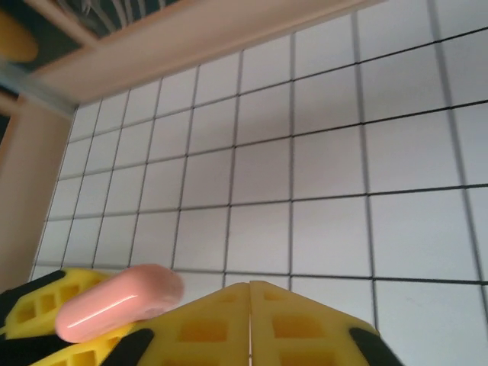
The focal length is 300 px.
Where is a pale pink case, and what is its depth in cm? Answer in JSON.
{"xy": [145, 291], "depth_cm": 13.9}
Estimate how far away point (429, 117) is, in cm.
36.6
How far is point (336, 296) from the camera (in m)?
0.354
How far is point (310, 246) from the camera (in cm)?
38.7
